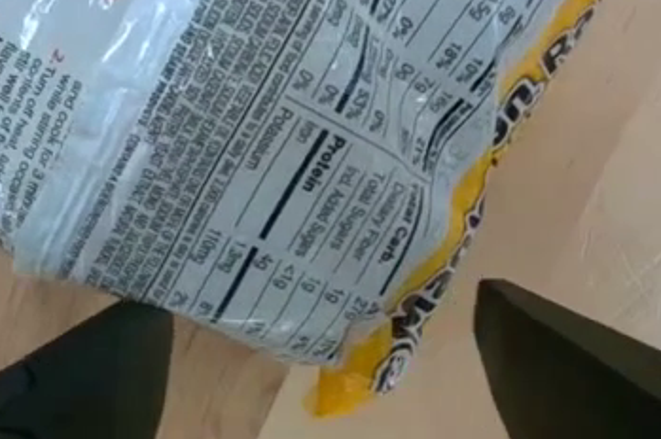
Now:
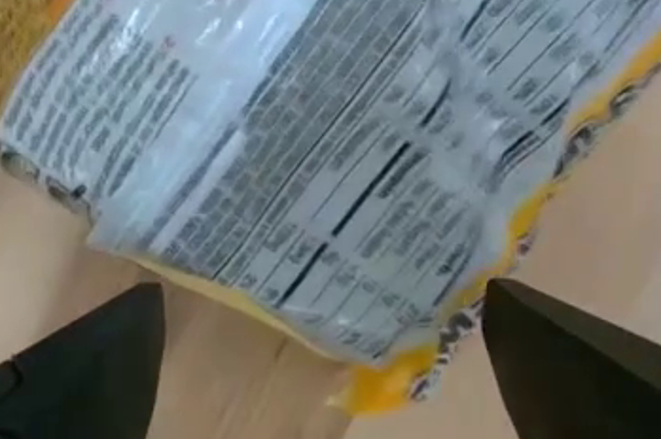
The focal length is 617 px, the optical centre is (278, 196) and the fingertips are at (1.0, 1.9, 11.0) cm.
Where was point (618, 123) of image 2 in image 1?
[554, 77]
